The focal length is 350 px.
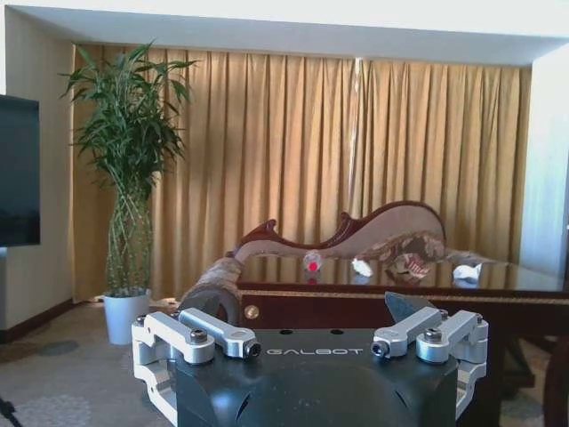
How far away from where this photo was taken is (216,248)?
3279 mm

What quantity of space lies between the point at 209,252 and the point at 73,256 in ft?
3.999

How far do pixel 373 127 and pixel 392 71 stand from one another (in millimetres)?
548

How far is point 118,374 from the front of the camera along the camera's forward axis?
206.4cm

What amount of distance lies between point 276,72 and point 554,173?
239.7cm

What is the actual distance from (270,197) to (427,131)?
161.2cm

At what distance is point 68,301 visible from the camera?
3.133 m

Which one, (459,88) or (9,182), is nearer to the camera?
(9,182)

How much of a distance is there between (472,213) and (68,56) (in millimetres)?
3925

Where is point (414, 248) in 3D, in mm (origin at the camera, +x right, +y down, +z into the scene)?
(897, 210, 2434)

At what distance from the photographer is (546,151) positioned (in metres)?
2.704

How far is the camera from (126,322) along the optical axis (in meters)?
2.402

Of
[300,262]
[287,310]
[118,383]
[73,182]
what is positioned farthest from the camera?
[73,182]

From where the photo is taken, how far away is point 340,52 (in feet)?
9.899

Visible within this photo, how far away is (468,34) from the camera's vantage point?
2.456m

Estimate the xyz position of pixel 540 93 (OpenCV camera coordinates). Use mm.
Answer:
(2047, -1000, 2785)

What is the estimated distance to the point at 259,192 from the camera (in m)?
3.238

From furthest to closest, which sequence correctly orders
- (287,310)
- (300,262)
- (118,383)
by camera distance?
(118,383)
(300,262)
(287,310)

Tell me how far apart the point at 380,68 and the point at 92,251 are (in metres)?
3.148

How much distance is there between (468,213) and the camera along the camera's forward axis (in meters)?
3.337

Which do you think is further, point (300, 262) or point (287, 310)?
point (300, 262)

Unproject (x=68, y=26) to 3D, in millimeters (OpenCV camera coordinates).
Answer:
(-1642, -1456, 2629)

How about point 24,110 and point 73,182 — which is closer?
point 24,110
